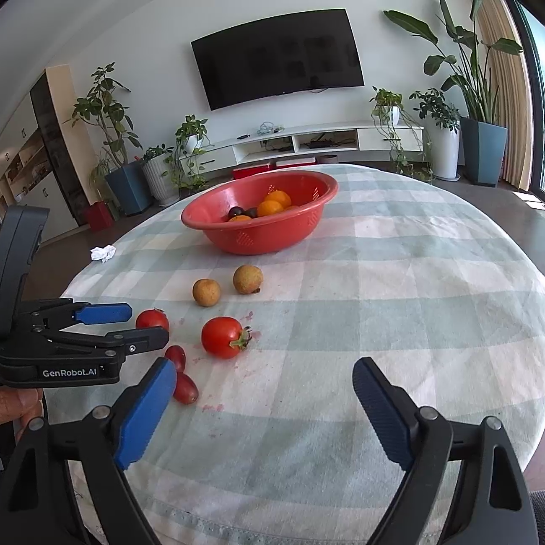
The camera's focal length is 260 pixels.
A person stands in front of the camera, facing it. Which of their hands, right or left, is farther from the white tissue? left
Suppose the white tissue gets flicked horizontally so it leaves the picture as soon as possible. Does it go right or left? left
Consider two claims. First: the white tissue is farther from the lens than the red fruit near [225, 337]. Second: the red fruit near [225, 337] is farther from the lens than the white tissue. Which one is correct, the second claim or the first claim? the first claim
